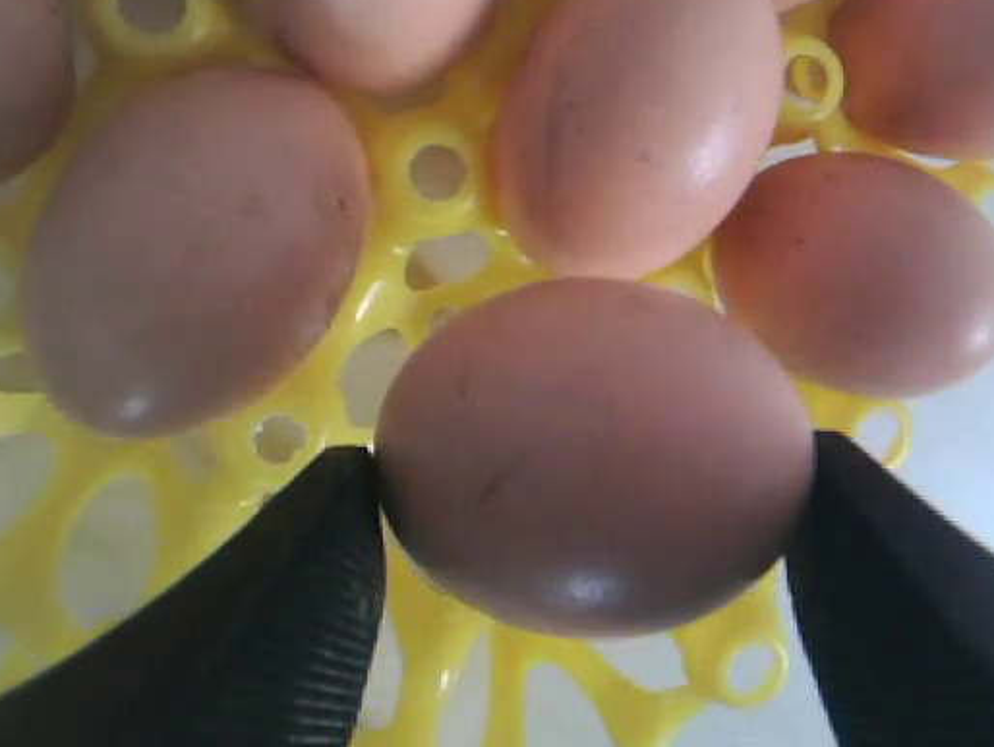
The brown egg near (x=596, y=448) is roughly 5.0 cm across.
